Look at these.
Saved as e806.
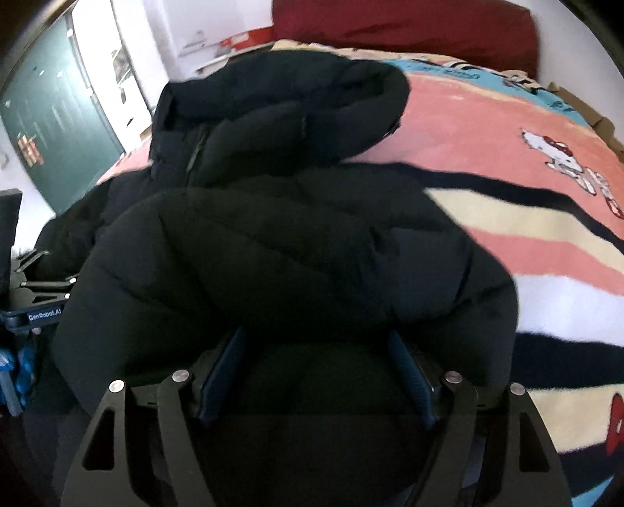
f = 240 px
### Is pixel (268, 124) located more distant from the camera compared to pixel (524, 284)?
yes

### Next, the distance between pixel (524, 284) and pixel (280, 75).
about 36.7 cm

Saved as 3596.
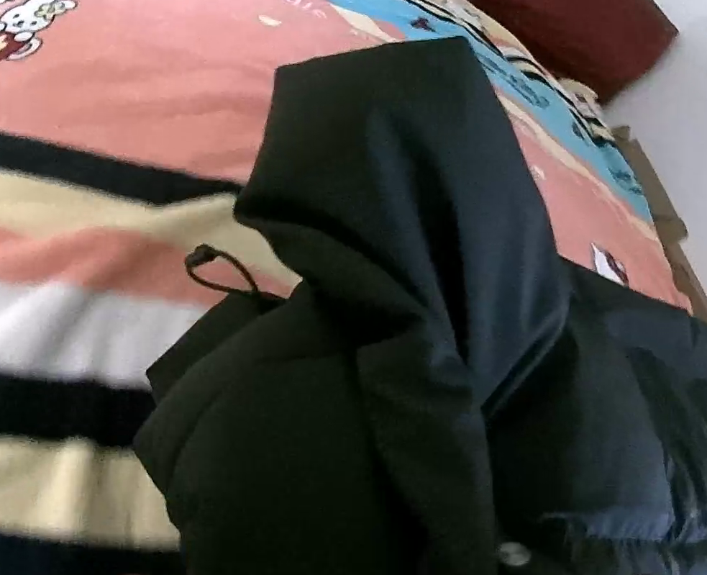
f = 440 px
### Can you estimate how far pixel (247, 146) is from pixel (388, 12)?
about 63.5 cm

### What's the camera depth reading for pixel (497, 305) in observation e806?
about 9.5 cm

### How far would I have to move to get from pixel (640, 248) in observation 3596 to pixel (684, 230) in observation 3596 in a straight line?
about 27.9 cm

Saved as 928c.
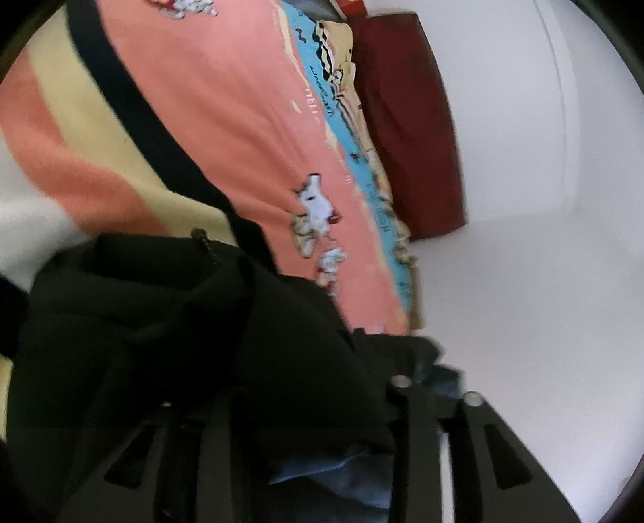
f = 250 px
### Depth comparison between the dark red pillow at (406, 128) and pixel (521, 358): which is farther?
the dark red pillow at (406, 128)

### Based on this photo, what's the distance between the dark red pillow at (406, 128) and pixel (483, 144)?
about 58.0 cm

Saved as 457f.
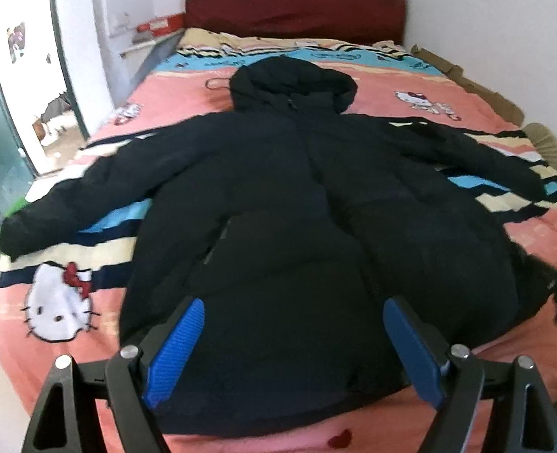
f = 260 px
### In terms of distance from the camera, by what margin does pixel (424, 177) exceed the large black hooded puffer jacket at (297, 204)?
about 6.3 cm

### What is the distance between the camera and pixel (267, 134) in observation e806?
about 17.6 cm

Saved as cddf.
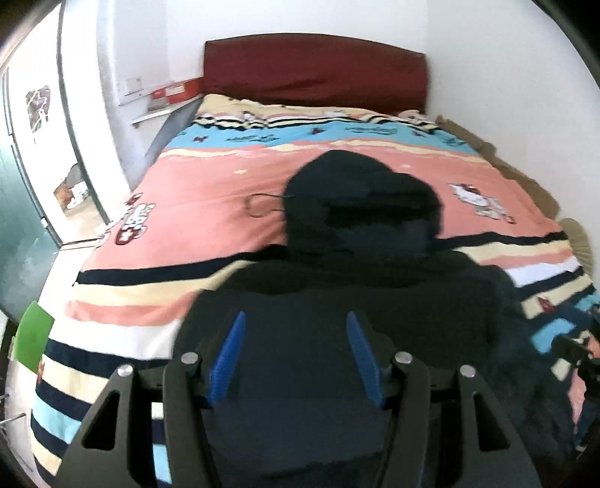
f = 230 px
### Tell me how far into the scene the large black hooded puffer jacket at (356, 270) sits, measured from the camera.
about 30.8 cm

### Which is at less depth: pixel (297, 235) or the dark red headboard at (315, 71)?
pixel (297, 235)

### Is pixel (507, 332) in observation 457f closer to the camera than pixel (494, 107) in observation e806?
yes

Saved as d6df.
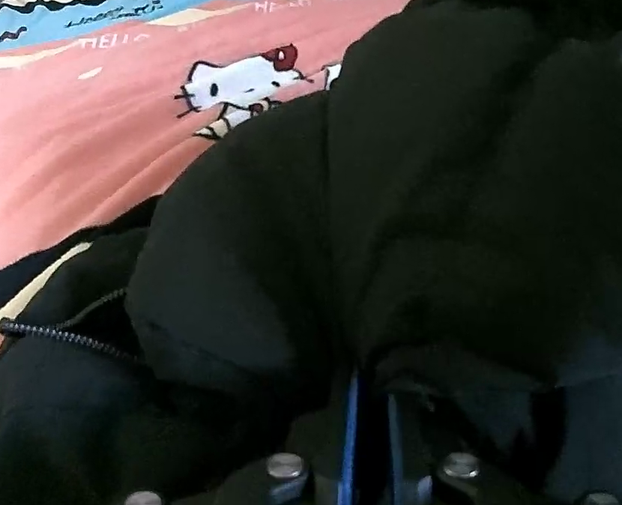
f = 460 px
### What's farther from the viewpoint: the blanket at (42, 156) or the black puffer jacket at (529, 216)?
the blanket

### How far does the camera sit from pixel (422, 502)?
about 6.7 cm

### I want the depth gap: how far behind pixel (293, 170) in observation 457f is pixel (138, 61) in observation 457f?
about 69.2 cm

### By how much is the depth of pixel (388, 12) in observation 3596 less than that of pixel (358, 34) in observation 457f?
54.3 cm

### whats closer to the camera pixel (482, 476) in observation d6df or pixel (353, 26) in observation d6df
pixel (482, 476) in observation d6df

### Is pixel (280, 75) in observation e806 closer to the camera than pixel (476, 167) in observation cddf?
yes

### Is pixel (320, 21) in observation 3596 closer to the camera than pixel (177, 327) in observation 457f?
no

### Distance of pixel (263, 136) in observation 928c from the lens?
about 28.0 cm

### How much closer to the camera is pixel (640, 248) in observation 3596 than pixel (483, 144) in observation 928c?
22.4 cm

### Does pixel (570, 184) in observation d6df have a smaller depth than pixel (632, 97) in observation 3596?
yes

